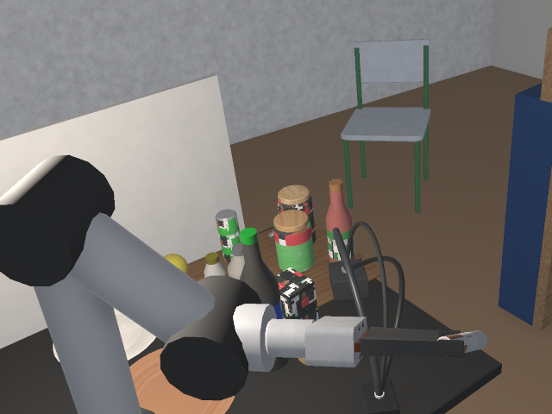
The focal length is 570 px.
Roughly how far is the can at (228,232) from the spot at pixel (204,227) in the actual scene? Roughly 47 cm.
What's the camera depth reading for the jar at (293,241)? I'd say 133 cm.
whether the spot at pixel (536,391) is farther from the viewer than the can at (228,232)
Answer yes or no. Yes.
How much extra depth does the spot at pixel (536,175) have over the spot at pixel (235,268)? 82 cm.
Would the spot at pixel (204,227) be farther from the viewpoint than the bottle at (338,220)? Answer yes or no. Yes.
